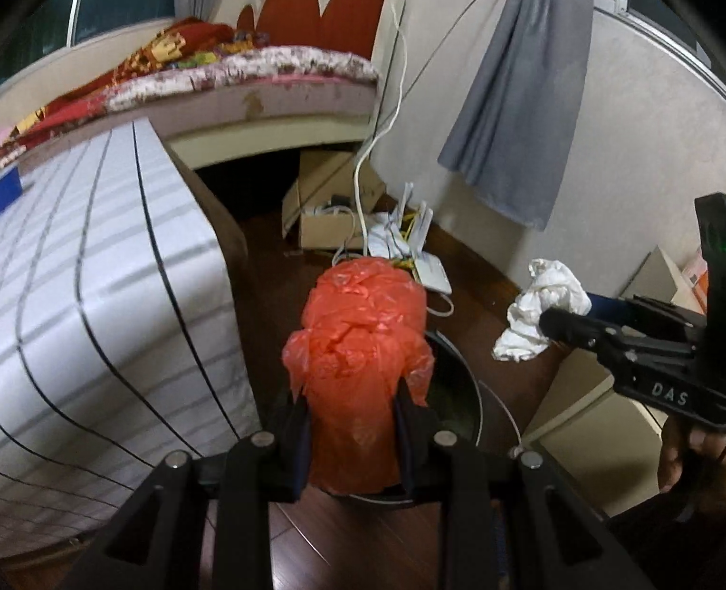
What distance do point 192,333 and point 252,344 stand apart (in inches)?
19.07

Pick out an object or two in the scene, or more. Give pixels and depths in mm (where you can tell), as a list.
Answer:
- orange bag (361, 365): 96 mm
- white striped cloth (100, 294)
- paper (526, 321): 158 mm

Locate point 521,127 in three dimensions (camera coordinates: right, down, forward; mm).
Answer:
(321, -340, 452)

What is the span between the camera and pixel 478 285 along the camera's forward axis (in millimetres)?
855

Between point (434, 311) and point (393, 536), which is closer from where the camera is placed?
point (393, 536)

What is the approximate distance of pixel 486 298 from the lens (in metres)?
0.836

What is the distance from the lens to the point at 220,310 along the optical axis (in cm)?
14.4

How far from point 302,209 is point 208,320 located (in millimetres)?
857

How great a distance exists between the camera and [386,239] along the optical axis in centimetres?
88.9

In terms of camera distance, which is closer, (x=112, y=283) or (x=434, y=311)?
(x=112, y=283)

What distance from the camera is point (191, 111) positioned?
479mm

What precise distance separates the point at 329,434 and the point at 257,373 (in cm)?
50.5

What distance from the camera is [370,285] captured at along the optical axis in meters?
0.128

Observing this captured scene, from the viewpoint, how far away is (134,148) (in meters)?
0.232

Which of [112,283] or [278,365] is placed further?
[278,365]

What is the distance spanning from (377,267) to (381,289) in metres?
0.017

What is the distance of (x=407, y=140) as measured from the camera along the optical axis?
0.877m

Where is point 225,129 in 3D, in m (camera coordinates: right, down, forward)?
(-0.333, -0.414, 0.577)
